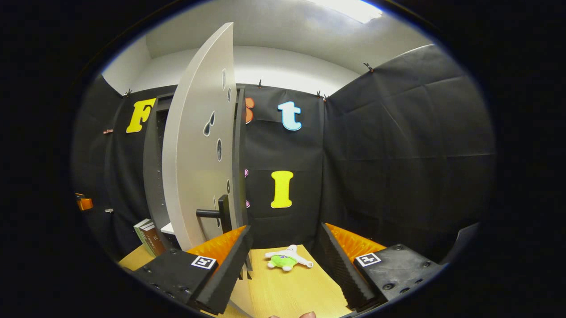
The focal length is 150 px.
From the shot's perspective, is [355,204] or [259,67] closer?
[355,204]

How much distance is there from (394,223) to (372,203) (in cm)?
19.7

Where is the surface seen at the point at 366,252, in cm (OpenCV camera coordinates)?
(6.2, 7.8, 7.1)

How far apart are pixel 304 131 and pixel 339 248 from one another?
1.06 meters

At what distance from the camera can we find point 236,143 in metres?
0.42

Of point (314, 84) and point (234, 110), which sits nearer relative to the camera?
point (234, 110)

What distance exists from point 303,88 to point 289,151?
27.13 inches

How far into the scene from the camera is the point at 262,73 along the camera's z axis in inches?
43.50

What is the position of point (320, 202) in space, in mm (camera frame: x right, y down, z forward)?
(306, 401, 1092)

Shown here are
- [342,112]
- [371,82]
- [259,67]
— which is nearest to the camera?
[371,82]

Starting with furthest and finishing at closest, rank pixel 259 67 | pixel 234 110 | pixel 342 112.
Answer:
pixel 259 67
pixel 342 112
pixel 234 110

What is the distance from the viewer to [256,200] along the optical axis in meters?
0.94

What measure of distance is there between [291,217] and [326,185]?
15.34 inches

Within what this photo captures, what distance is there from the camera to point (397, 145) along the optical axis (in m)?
0.52

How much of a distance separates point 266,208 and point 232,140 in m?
0.71

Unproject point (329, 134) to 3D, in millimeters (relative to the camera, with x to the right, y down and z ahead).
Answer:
(367, -217, 1068)

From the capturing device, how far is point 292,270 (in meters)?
0.51

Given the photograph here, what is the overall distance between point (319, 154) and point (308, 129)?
0.24m

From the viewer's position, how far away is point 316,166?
1.10 m

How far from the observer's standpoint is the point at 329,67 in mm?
1425

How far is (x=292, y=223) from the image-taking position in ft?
3.33

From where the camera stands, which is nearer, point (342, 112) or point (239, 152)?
point (239, 152)

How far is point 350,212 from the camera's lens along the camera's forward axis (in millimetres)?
800
